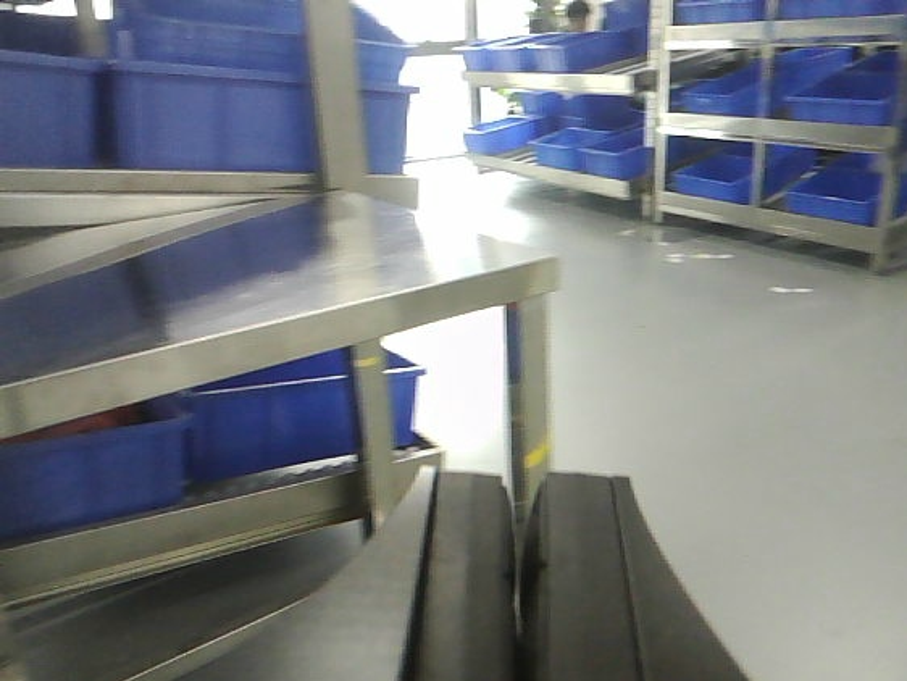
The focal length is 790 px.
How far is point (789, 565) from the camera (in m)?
1.514
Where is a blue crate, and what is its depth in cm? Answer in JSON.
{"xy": [49, 92], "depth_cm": 102.7}
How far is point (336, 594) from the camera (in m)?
0.088
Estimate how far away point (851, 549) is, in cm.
155.3
